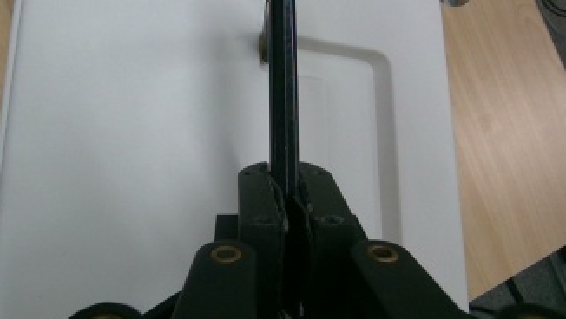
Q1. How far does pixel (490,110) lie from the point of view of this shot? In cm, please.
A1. 33.7 cm.

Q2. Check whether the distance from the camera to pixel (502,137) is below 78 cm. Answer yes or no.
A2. Yes.

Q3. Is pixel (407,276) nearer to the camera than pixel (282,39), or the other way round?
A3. Pixel (407,276).

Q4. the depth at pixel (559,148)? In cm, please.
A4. 35.5 cm.

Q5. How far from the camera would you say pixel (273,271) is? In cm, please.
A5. 8.0 cm.

